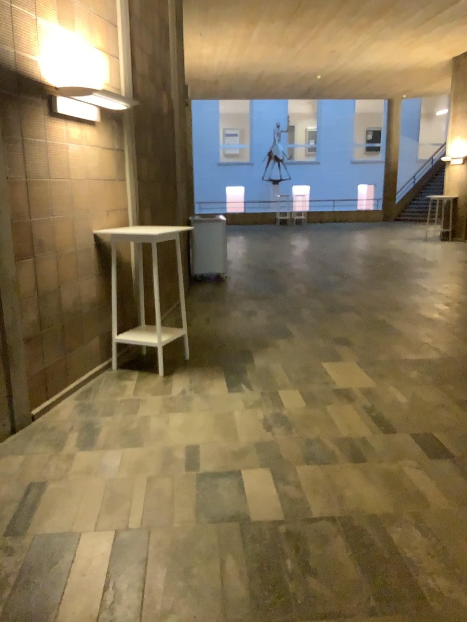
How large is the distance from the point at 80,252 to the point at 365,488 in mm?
2609

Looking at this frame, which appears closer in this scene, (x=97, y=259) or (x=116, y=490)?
(x=116, y=490)

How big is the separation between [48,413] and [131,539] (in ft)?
4.95

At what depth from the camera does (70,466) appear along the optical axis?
9.47ft

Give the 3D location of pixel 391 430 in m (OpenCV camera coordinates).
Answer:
(0.99, 0.78, 3.26)

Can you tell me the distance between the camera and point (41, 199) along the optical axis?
3.41m

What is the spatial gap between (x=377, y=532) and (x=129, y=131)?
3792 mm

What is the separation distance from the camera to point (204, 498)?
8.48 feet

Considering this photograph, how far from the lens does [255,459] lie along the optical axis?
9.66ft

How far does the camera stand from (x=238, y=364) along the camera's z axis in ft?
14.7

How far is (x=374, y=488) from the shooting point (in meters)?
2.65

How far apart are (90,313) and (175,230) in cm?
97

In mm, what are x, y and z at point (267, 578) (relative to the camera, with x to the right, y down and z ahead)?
(138, 1079, 2061)

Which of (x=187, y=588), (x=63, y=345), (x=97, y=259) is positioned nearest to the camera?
(x=187, y=588)

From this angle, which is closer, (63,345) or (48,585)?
(48,585)

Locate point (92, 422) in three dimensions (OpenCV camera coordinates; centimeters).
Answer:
(-91, 77, 341)

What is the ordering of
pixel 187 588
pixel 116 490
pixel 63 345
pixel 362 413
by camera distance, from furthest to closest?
1. pixel 63 345
2. pixel 362 413
3. pixel 116 490
4. pixel 187 588

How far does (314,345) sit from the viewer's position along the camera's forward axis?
194 inches

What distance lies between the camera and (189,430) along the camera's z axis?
3.31 m

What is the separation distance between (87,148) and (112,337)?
153 cm

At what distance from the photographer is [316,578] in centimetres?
206

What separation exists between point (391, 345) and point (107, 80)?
3393 mm
